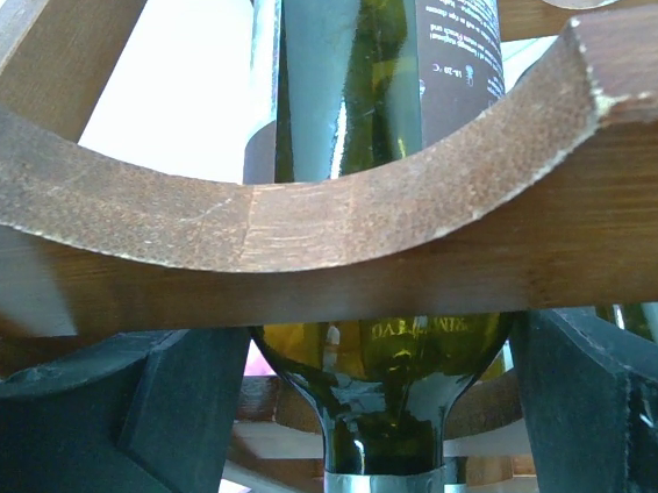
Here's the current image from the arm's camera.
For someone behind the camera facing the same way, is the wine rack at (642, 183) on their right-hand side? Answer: Yes
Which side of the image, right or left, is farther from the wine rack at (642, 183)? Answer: Left
